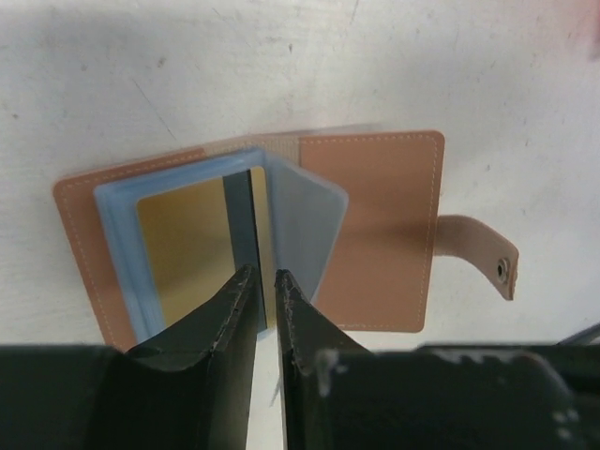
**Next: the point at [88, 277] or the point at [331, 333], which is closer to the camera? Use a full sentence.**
Looking at the point at [88, 277] and the point at [331, 333], what sits nearer the lens is the point at [331, 333].

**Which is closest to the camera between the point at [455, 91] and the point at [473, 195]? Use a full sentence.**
In the depth comparison of the point at [455, 91] and the point at [473, 195], the closer one is the point at [455, 91].

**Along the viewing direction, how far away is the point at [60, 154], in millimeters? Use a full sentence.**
The camera sees the point at [60, 154] at a depth of 140 mm.

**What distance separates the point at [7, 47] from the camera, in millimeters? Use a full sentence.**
In camera coordinates, the point at [7, 47] has a depth of 122 mm.

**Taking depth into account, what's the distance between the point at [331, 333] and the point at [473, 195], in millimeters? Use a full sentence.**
The vector from the point at [331, 333] to the point at [473, 195] has a length of 221 mm.

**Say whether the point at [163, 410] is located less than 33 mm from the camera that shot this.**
No.

